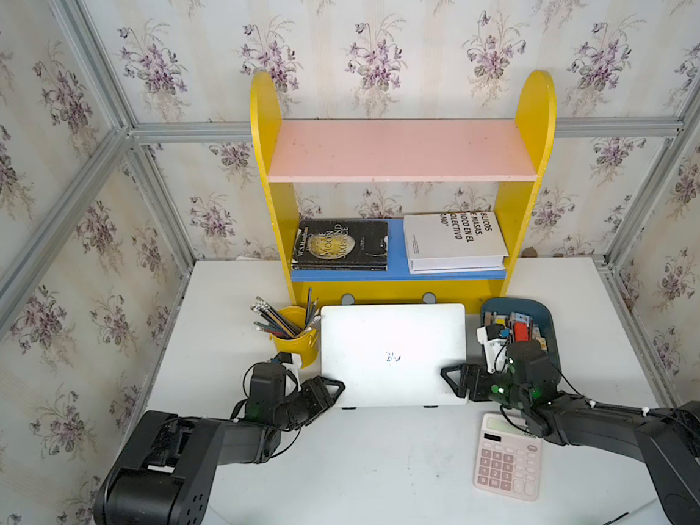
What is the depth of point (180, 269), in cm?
123.6
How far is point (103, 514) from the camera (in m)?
0.45
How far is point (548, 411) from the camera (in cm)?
68.5
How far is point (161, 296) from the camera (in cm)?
113.0
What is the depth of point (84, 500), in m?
0.84
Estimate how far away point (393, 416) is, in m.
0.94
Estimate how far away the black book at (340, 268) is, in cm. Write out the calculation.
Physical size ≈ 20.9 cm
Opposite edges: (293, 269), (387, 268)
Size in the image = sqrt((387 - 293)^2 + (269 - 268)^2) = 94 px
Focal length ≈ 450 px
Depth = focal length * physical size / size in the image = 450 * 20.9 / 94 = 100.1 cm
